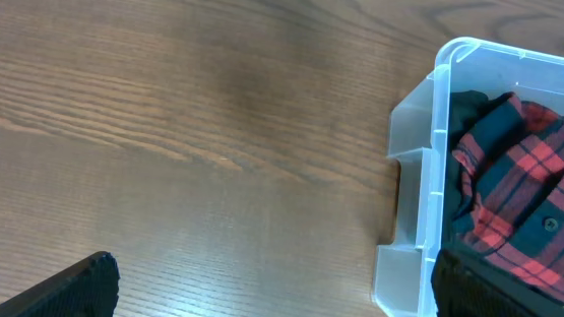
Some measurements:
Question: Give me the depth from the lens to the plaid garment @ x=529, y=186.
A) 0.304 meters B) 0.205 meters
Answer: A

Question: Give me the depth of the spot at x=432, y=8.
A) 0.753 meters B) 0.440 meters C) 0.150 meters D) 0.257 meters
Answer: B

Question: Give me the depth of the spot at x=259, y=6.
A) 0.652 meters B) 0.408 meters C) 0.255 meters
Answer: B

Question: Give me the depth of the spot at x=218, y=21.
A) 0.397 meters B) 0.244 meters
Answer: A

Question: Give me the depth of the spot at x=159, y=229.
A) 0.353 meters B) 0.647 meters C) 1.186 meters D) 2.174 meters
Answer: A

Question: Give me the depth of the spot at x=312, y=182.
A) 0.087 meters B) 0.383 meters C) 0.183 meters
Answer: B

